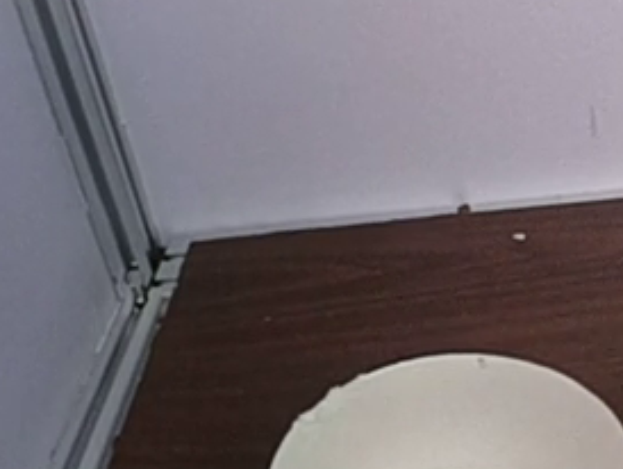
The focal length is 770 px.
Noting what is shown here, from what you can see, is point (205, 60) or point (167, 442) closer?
point (167, 442)

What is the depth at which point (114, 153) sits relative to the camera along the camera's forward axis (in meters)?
0.48

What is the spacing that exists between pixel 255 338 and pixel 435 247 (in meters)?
0.12

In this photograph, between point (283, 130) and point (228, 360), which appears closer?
point (228, 360)

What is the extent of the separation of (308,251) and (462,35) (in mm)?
160

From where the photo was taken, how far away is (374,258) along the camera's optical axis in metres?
0.44

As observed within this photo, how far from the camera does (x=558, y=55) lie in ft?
1.46

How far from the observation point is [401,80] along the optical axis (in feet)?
1.51

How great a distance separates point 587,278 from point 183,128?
0.26 metres

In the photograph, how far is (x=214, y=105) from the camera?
1.562 ft

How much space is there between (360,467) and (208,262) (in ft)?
0.78

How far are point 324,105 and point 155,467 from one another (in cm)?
24.8

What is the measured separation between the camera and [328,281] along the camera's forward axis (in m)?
0.43

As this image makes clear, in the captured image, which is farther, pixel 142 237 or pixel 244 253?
pixel 142 237

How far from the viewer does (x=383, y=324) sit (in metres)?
0.39

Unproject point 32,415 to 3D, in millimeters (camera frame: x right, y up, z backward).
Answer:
(-144, -94, -371)

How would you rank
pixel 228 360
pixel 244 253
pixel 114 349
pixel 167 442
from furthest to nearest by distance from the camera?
pixel 244 253 > pixel 114 349 > pixel 228 360 > pixel 167 442

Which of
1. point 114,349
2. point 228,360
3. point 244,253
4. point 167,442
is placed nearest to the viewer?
point 167,442

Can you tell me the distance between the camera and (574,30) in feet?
1.43

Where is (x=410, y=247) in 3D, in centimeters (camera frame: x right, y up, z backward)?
(5.8, -0.7, -44.6)

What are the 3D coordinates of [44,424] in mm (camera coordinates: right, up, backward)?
(-141, -102, -382)

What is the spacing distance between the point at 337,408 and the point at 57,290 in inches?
9.07

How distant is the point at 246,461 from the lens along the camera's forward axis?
0.32 meters
